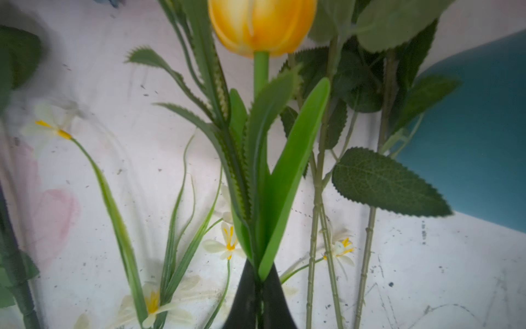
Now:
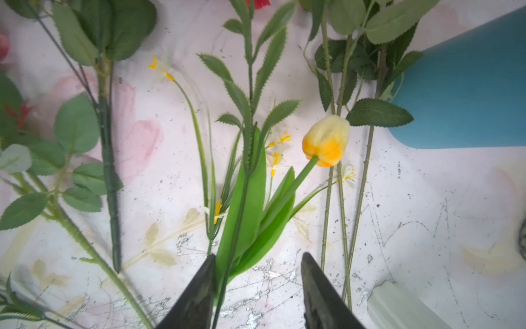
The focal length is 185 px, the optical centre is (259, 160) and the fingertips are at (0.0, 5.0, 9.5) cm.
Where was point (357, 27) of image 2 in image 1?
[339, 27]
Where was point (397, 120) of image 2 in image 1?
[418, 203]
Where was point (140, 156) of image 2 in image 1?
[54, 235]
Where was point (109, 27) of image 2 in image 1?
out of view
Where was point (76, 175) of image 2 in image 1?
out of view
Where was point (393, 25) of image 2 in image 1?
[406, 13]
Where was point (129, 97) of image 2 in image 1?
[30, 162]
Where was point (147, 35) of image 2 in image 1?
[29, 79]
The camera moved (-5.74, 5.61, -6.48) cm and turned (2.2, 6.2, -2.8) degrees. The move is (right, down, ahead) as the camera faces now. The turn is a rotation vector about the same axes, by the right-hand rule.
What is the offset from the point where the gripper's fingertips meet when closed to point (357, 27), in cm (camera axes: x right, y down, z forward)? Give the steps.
In image 1: (339, 27)
Lens distortion: small
Without the rotation = (339, 27) rotated by (-2.2, -6.2, 2.8) degrees = (320, 46)
Shift in x = 320 - 357 = -37 px
Pixels from centre = 320 - 259 = 61 px
Depth = (focal length · move right - pixels from centre · move ahead) / shift = (185 · (-5.74) - 61 · (-6.48)) / (-37) = (-1061.9 - (-395.28)) / (-37) = -666.62 / (-37) = 18.0 cm
Right of the camera ≈ 9.6 cm
Down from the camera ≈ -12.1 cm
From the fingertips = (right, down, depth) - fingertips = (9.6, -12.1, 18.0) - (0.0, 5.0, 9.5) = (9.6, -17.1, 8.5) cm
Between the fingers? no
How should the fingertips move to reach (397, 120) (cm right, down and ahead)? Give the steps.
In image 1: (418, 203)
Lens distortion: small
Without the rotation = (418, 203) rotated by (-2.2, -6.2, 2.8) degrees = (385, 214)
Shift in y = 214 - 120 = 94 px
Pixels from centre = 214 - 160 = 54 px
Depth = (focal length · move down - pixels from centre · move ahead) / shift = (185 · 5.61 - 54 · (-6.48)) / 94 = (1037.85 - (-349.92)) / 94 = 1387.77 / 94 = 14.8 cm
Right of the camera ≈ 11.1 cm
Down from the camera ≈ -3.0 cm
From the fingertips = (right, down, depth) - fingertips = (11.1, -3.0, 14.8) - (0.0, 5.0, 9.5) = (11.1, -8.0, 5.3) cm
Between the fingers? no
